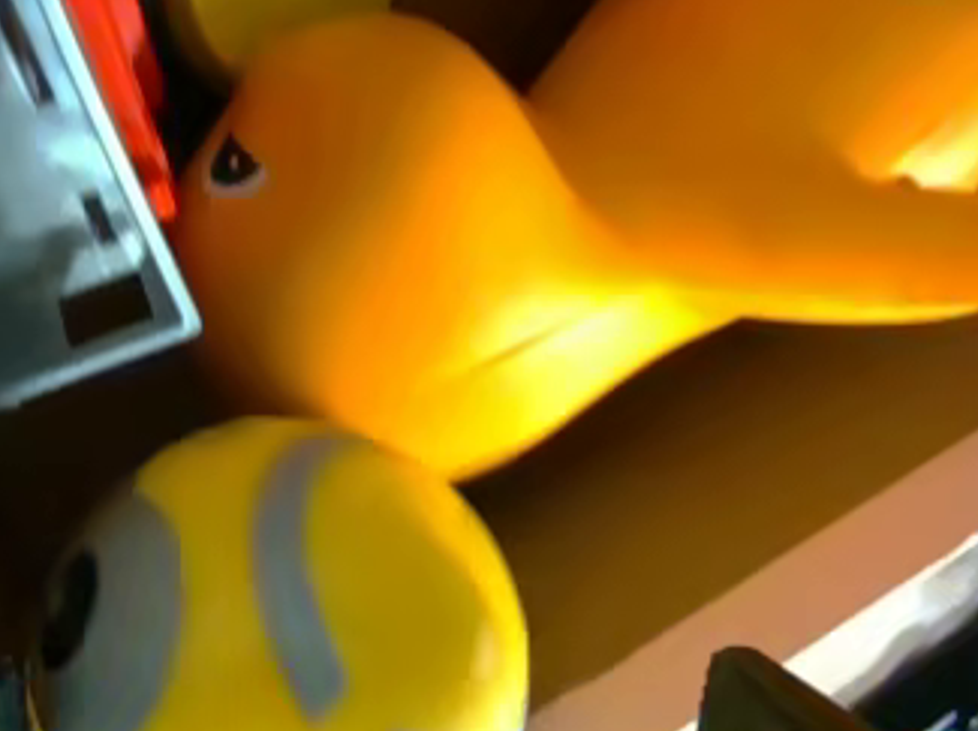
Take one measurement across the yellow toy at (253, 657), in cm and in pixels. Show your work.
Real span ~ 5.1 cm
Edges: (43, 657), (525, 657)
Span in pixels = 525 - 43 = 482 px
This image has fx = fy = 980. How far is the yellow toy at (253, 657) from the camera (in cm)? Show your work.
Depth = focal length * real span / span in pixels = 980 * 5.1 / 482 = 10.4 cm
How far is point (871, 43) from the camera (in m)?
0.127
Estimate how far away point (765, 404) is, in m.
0.164
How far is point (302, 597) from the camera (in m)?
0.099
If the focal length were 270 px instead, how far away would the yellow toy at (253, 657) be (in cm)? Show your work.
Depth = focal length * real span / span in pixels = 270 * 5.1 / 482 = 2.9 cm
